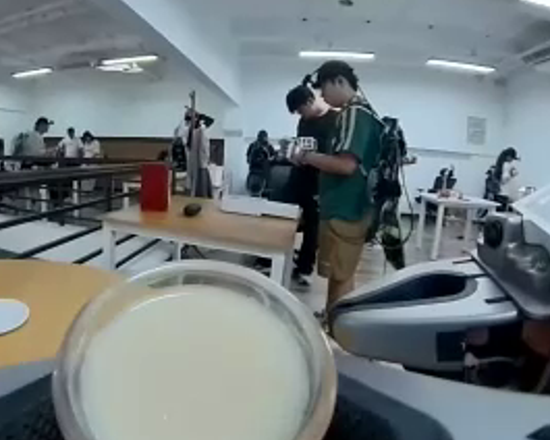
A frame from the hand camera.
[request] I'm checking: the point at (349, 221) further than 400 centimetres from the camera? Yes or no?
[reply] No.
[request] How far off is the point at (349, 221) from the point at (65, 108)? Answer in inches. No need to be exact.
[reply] approx 261 inches
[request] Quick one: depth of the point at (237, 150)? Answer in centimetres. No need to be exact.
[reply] Roughly 642 centimetres.
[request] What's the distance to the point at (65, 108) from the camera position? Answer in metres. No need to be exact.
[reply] Around 5.51 metres.
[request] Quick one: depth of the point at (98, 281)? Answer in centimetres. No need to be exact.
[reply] Estimated at 76 centimetres.
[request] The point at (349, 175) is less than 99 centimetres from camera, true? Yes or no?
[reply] No.
